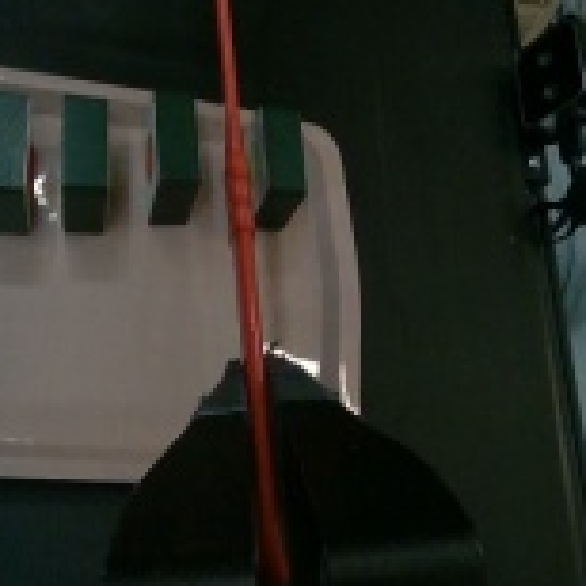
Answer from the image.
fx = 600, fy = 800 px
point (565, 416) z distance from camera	34.6 centimetres
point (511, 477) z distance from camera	32.7 centimetres
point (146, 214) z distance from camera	29.2 centimetres
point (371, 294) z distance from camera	32.5 centimetres
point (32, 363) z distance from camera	25.9 centimetres
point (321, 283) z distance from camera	31.4 centimetres
